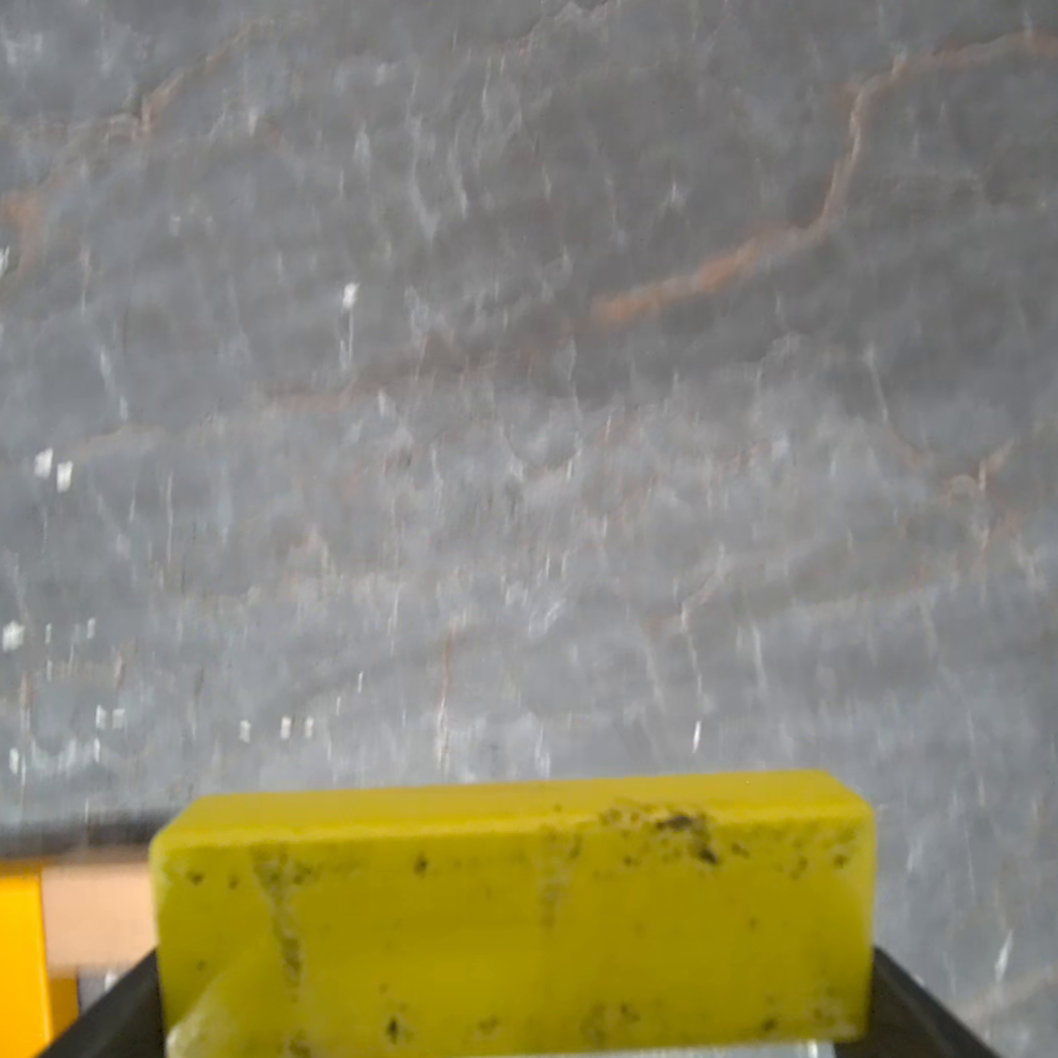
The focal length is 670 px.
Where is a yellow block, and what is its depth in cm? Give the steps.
Pixel: (514, 917)
Endpoints: (160, 938), (873, 908)
Apparent span = sqrt((873 - 160)^2 + (938 - 908)^2) = 714 px
True span ≈ 7.4 cm
Depth = focal length * true span / apparent span = 670 * 7.4 / 714 = 6.9 cm
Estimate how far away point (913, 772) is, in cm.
22.7
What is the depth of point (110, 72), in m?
0.211
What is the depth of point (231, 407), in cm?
21.6
